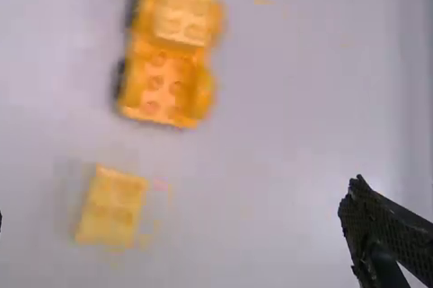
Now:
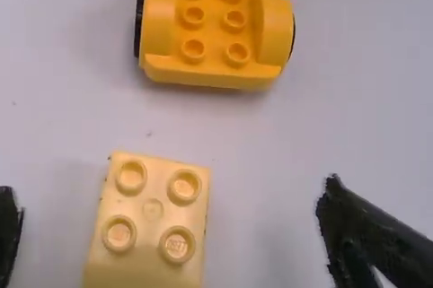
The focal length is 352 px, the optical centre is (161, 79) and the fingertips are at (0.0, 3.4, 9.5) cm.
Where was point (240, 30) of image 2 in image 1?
[182, 94]
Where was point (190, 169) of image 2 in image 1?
[136, 181]
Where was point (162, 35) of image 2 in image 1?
[134, 100]
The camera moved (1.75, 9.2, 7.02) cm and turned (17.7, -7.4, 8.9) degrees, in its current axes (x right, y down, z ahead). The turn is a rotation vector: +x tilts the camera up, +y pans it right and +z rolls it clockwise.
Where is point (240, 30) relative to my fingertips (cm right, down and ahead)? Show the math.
Match in image 1: (182, 94)
Lens distortion: small
With the camera's turn undone = (182, 94) rotated by (-17.7, 7.4, -8.9) degrees = (242, 201)
Disparity in y = 201 - 30 = 171 px
Pixels from centre = 201 - 79 = 122 px
Depth = (focal length * move down - pixels from centre * move ahead) / disparity = (352 * 9.2 - 122 * 7.02) / 171 = (3238.4 - 856.44) / 171 = 2381.96 / 171 = 13.9 cm
Right of the camera = (x - centre x) * depth / focal length = (240 - 161) * 13.9 / 352 = 3.1 cm
Down from the camera = (y - centre y) * depth / focal length = (30 - 79) * 13.9 / 352 = -1.9 cm
From the fingertips = (right, down, depth) - fingertips = (3.1, -1.9, 13.9) - (0.0, 3.4, 9.5) = (3.1, -5.3, 4.4) cm
Would the fingertips close on that exact spot? no
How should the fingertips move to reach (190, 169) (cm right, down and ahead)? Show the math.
Match in image 1: (136, 181)
Lens distortion: small
With the camera's turn undone = (136, 181) rotated by (-17.7, 7.4, -8.9) degrees = (209, 315)
Disparity in y = 315 - 169 = 146 px
Pixels from centre = 315 - 79 = 236 px
Depth = (focal length * move down - pixels from centre * move ahead) / disparity = (352 * 9.2 - 236 * 7.02) / 146 = (3238.4 - 1656.72) / 146 = 1581.68 / 146 = 10.8 cm
Right of the camera = (x - centre x) * depth / focal length = (190 - 161) * 10.8 / 352 = 0.9 cm
Down from the camera = (y - centre y) * depth / focal length = (169 - 79) * 10.8 / 352 = 2.8 cm
From the fingertips = (right, down, depth) - fingertips = (0.9, 2.8, 10.8) - (0.0, 3.4, 9.5) = (0.9, -0.6, 1.3) cm
Would the fingertips close on that exact spot? maybe
